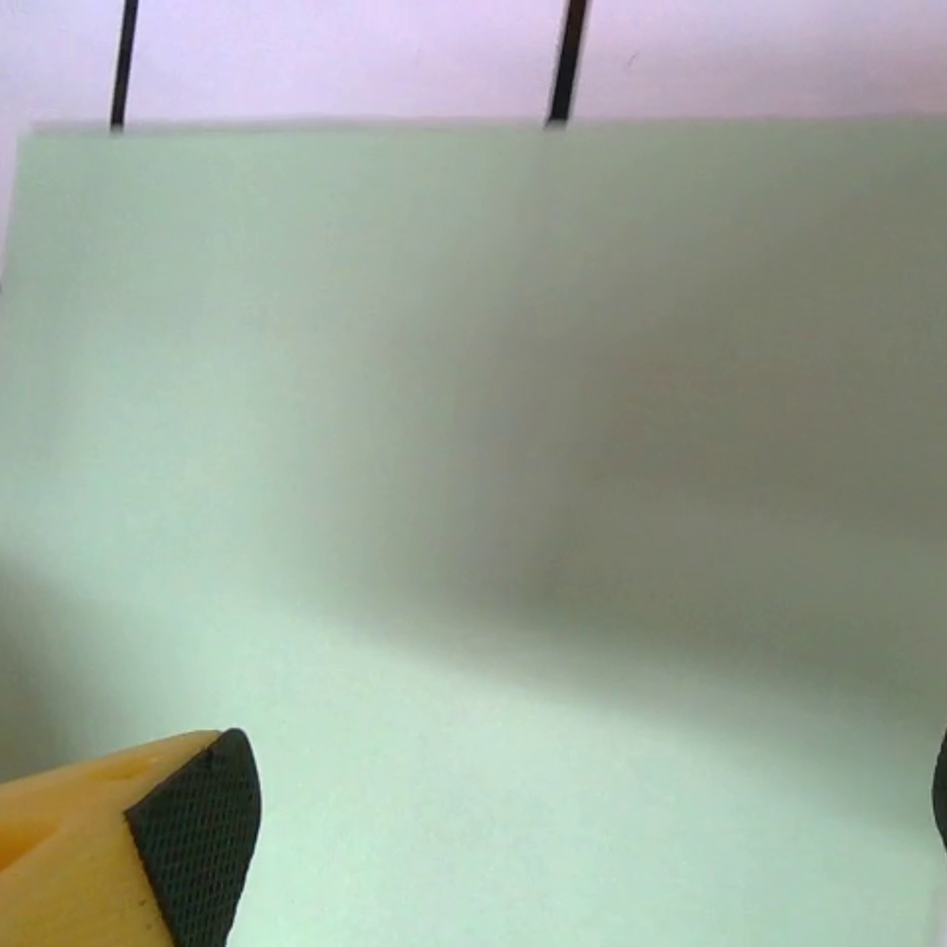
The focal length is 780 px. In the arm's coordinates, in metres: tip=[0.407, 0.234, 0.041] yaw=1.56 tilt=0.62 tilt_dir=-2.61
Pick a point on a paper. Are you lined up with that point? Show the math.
Paper: pixel (537, 478)
Going straight down, the gripper lands at: (658, 715)
Gap right in the image ≈ -0.019 m
Gap up in the image ≈ 0.037 m
Image right, in the arm's axes = (cos(yaw), sin(yaw)) = (cos(1.56), sin(1.56)) = (0.011, 1.000)
Image up, in the arm's axes = (-sin(yaw), cos(yaw)) = (-1.000, 0.011)
Move = gap right × image right + gap up × image up = -0.019 × (0.011, 1.000) + 0.037 × (-1.000, 0.011) = (-0.037, -0.019) m
Goal = tip + move = (0.407, 0.234) + (-0.037, -0.019) = (0.370, 0.215) m
Distance to move = √((-0.037)² + (-0.019)²) = 0.042 m
Lined up (within 0.02 m)? 0.042 ≥ 0.02, so no
